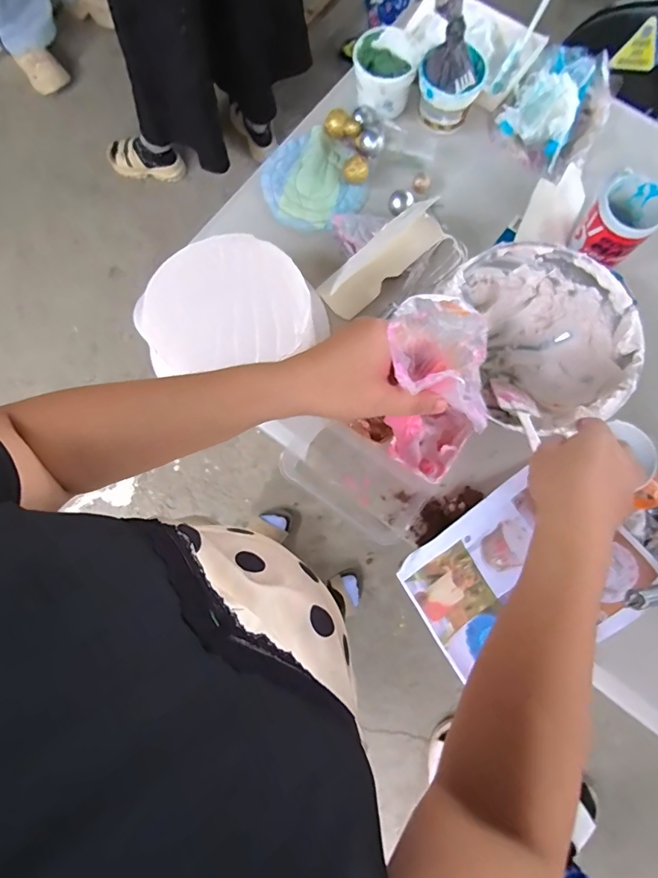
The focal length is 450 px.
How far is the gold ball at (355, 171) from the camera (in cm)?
65.8
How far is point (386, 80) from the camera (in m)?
0.636
